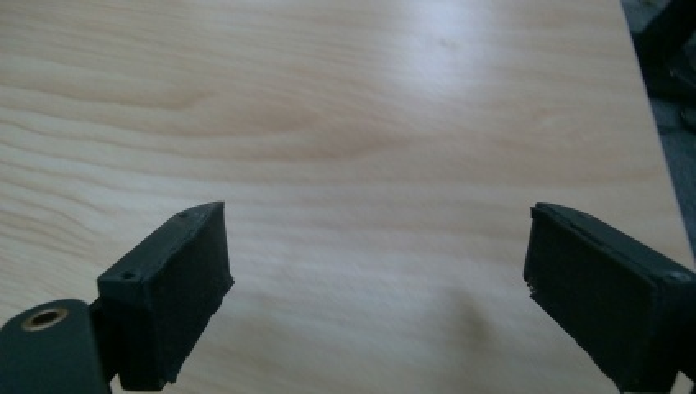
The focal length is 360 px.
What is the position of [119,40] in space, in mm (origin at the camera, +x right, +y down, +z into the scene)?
(-119, -82, 185)

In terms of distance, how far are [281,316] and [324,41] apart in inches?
5.42

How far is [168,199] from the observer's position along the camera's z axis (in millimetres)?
139

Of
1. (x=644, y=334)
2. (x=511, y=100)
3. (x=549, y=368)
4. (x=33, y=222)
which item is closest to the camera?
(x=644, y=334)

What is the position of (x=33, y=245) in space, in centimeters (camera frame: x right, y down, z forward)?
(-11.5, 1.8, 13.0)

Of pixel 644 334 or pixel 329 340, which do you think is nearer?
pixel 644 334

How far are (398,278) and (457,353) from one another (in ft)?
0.098

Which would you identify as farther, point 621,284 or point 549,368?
point 549,368

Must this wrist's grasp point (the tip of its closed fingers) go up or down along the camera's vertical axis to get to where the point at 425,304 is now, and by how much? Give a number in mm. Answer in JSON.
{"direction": "down", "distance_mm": 30}

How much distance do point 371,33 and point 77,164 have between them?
15.0 centimetres

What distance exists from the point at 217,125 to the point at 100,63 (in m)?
0.077

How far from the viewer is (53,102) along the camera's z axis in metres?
0.163

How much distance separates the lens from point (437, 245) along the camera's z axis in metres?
0.131

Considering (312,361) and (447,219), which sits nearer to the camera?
(312,361)

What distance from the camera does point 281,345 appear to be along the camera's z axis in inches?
4.48

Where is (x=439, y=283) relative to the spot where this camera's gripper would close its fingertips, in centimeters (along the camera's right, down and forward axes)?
(2.3, 2.4, 1.2)

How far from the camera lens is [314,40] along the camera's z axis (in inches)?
7.30

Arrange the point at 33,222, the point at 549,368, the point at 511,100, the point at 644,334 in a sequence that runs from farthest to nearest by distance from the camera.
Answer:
the point at 511,100 > the point at 33,222 > the point at 549,368 > the point at 644,334

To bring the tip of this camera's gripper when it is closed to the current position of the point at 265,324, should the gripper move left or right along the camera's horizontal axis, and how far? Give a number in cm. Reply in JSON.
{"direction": "left", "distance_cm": 3.6}

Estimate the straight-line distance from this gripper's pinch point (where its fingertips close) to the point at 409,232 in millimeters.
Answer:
26

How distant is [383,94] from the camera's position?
0.166 m

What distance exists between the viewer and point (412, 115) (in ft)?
0.526

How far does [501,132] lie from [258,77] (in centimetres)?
11.5

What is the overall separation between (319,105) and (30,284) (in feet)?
0.417

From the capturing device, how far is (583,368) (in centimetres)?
11.1

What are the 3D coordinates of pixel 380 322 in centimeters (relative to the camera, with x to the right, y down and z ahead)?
(1.1, 4.2, 11.7)

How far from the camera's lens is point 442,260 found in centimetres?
12.8
